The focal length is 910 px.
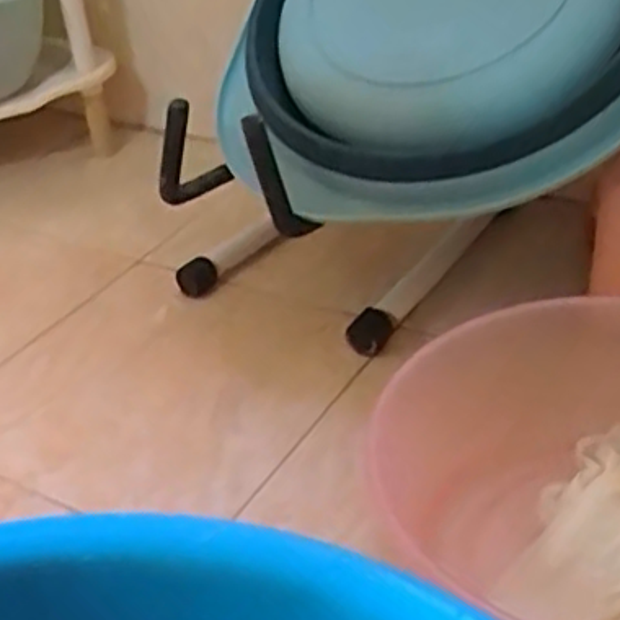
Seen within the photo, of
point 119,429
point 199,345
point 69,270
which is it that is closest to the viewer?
point 119,429

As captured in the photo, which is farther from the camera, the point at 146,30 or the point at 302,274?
the point at 146,30

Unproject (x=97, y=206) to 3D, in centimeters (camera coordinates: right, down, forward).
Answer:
(-25.3, -12.3, 107.5)

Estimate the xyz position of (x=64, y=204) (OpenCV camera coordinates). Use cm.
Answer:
(-28.9, -12.4, 106.5)

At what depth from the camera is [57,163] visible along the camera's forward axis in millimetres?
1132

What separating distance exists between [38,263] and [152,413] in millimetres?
305

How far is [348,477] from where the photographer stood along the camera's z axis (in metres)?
0.65

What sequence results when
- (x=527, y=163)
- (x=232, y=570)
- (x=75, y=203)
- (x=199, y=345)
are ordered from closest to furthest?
(x=232, y=570), (x=527, y=163), (x=199, y=345), (x=75, y=203)

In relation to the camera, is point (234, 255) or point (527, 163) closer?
point (527, 163)

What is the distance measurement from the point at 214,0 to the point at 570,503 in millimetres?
712

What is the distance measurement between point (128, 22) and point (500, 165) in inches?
26.40

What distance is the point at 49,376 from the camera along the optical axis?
0.78 meters

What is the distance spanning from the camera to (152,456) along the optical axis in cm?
69.6

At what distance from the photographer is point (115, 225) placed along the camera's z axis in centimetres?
105.5

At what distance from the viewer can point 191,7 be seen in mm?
1040

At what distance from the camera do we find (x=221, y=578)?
0.38 m

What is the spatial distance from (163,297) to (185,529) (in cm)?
50.7

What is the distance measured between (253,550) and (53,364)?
0.47 metres

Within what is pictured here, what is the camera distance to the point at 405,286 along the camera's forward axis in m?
0.88

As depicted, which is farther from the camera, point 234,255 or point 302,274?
point 234,255

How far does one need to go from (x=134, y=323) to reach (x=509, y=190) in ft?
1.25

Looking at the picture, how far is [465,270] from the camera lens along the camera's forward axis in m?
0.86

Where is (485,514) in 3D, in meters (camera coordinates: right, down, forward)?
(0.114, 0.134, 0.595)
